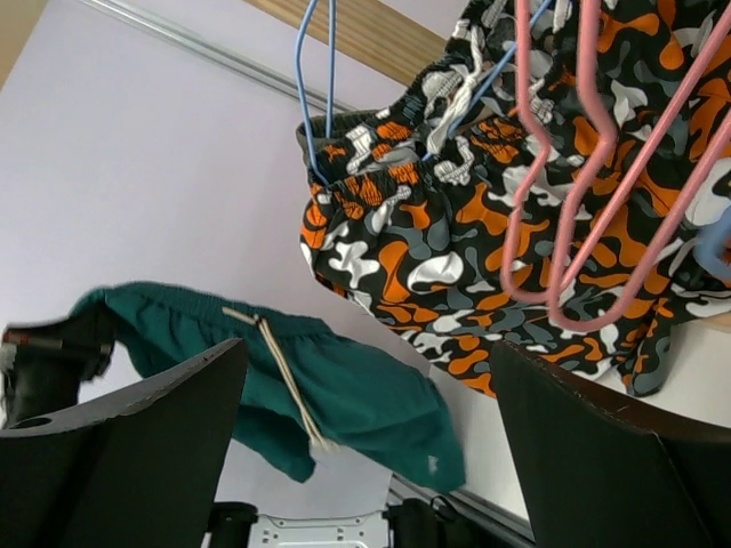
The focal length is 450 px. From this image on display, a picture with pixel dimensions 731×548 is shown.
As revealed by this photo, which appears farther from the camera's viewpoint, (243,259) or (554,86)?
(243,259)

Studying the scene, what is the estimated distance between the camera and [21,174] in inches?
30.37

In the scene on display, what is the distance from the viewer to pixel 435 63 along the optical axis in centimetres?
27.9

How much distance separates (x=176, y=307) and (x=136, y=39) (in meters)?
0.631

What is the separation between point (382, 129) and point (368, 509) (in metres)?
0.882

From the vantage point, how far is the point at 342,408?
596 millimetres

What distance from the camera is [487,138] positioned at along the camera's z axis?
1.003 ft

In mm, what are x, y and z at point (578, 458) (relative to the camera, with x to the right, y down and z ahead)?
(44, 37, 87)

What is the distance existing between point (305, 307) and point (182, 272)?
10.01 inches

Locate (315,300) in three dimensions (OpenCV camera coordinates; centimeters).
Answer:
(-10.0, 5.2, 94.8)

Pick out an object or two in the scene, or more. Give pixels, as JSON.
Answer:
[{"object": "blue hanger", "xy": [331, 57]}]

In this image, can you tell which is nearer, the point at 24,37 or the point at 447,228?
the point at 447,228

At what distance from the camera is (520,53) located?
27.1cm

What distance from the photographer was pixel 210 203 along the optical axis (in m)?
0.885

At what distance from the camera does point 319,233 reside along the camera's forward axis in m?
0.344

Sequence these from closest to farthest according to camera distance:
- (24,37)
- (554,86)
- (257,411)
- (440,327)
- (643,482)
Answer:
(643,482) → (554,86) → (440,327) → (257,411) → (24,37)

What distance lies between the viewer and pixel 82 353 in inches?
18.15

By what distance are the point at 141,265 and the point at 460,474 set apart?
0.677 meters
